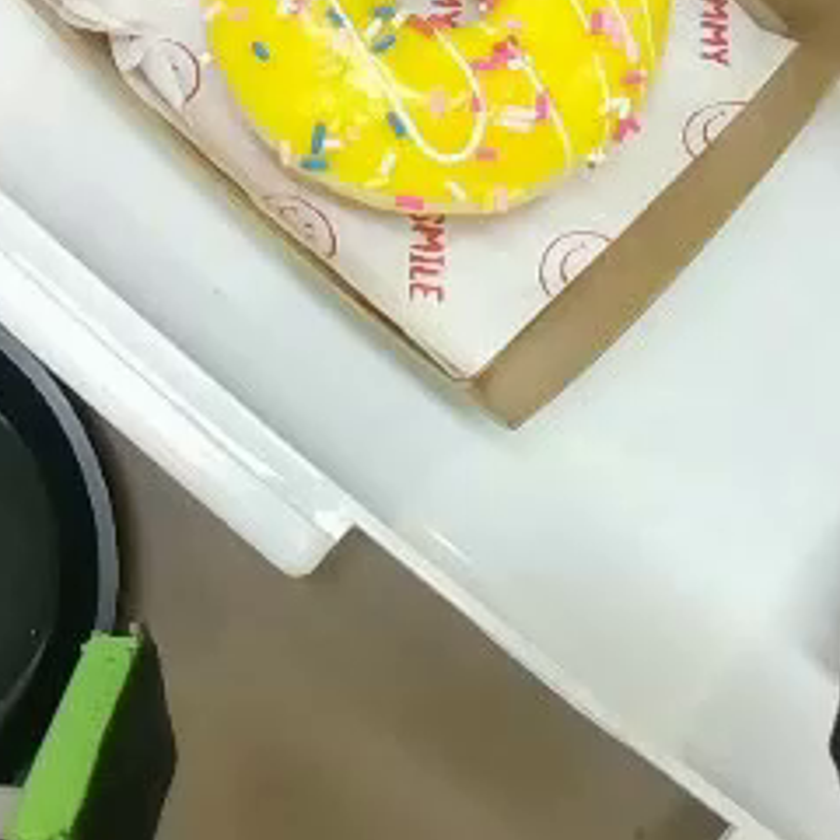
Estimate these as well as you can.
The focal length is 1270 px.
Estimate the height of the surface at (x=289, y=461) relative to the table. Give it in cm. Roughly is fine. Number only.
2
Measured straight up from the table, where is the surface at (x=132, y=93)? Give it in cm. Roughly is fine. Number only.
2
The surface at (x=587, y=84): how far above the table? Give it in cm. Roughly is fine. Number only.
4
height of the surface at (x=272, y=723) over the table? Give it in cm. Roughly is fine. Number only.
0
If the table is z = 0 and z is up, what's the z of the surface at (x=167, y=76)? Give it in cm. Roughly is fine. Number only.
2
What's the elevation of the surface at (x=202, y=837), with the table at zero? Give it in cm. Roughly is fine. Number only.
0
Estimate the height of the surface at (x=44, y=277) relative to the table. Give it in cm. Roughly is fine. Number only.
2
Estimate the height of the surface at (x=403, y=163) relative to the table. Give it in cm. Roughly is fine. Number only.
4
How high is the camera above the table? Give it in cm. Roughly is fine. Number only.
26
